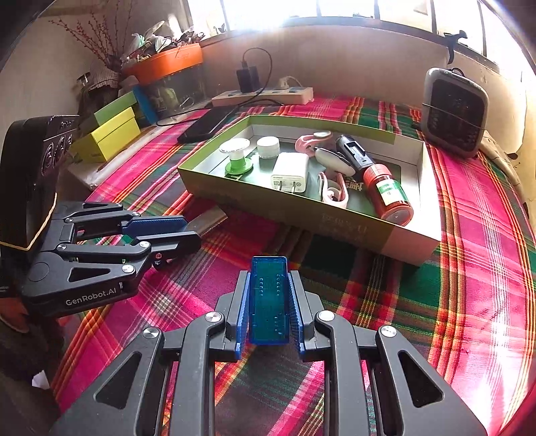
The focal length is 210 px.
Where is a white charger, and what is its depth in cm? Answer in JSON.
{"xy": [289, 174], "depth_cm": 18.3}
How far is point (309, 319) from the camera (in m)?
0.077
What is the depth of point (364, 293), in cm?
12.5
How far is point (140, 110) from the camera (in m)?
0.477
